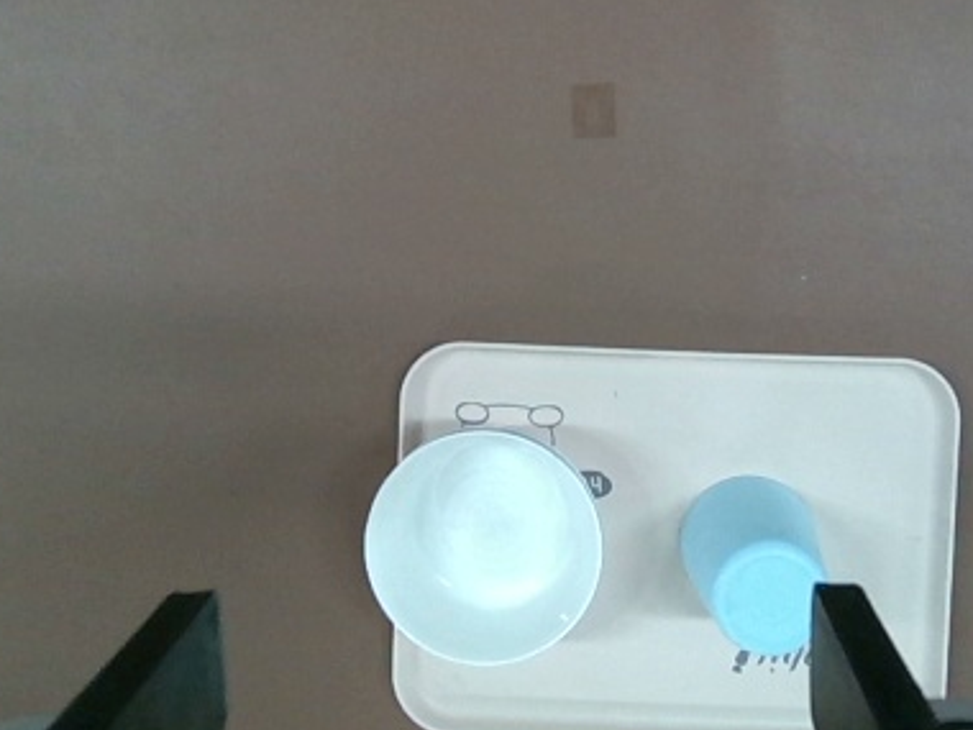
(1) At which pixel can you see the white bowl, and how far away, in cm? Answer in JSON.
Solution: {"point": [487, 546], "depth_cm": 53.4}
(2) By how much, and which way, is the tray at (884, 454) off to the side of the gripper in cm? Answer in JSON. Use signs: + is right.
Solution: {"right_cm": 17.5}
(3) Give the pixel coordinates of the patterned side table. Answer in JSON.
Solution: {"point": null}
